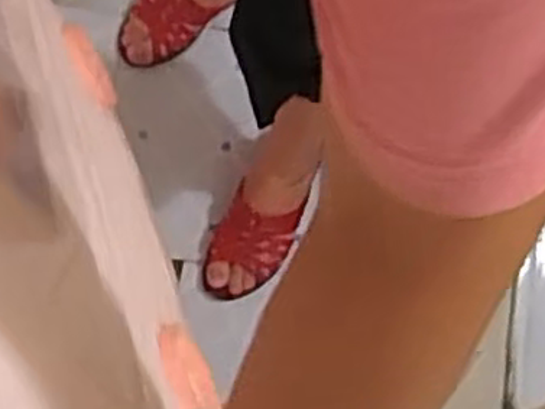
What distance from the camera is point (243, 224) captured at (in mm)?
1119

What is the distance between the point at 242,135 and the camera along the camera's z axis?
1182 millimetres

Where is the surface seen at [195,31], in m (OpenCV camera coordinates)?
(-0.094, -0.214, 1.156)

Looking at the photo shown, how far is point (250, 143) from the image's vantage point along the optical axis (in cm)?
118.1

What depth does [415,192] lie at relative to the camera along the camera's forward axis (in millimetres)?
229

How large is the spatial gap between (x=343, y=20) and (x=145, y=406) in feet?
0.81

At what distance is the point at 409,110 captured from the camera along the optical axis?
8.17 inches

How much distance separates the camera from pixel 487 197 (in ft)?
0.75

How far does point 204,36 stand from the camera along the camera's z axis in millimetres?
1206

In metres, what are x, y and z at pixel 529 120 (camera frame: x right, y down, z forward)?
(0.059, -0.019, 0.212)

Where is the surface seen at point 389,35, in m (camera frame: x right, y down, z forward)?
(0.025, -0.036, 0.198)

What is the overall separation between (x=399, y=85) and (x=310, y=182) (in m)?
0.91

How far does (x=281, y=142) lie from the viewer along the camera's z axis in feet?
3.62

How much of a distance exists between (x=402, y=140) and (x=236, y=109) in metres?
0.98

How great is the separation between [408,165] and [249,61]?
0.67m

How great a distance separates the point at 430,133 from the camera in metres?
0.21
